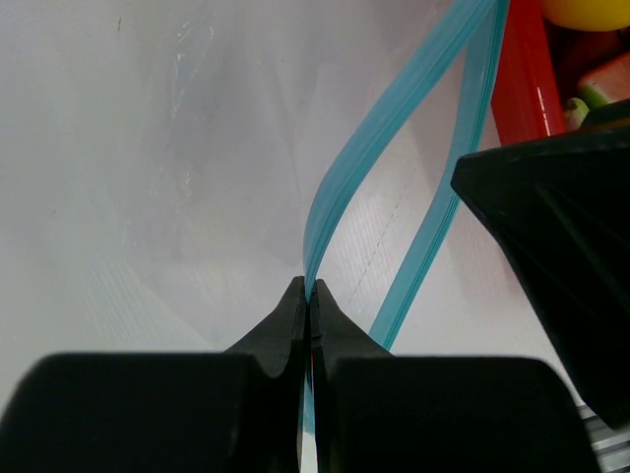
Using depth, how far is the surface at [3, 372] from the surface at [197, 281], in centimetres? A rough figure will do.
Around 16 cm.

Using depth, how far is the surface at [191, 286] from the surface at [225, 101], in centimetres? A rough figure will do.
Around 13 cm.

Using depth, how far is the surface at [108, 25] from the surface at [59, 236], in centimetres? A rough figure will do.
Around 14 cm.

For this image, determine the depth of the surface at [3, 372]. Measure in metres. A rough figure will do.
Around 0.29 m.

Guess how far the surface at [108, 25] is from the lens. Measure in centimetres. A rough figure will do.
Around 24 cm.

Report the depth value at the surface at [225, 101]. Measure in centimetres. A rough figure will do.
Around 25 cm.

